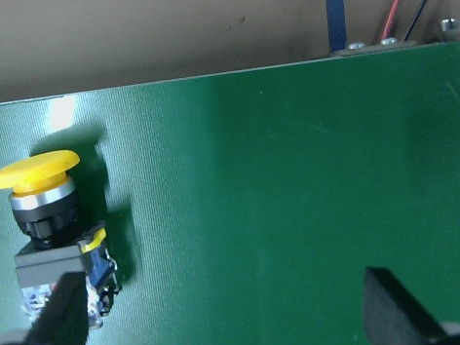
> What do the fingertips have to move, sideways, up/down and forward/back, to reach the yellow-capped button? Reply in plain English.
The move is 0.079 m to the left, 0.027 m up and 0.049 m forward.
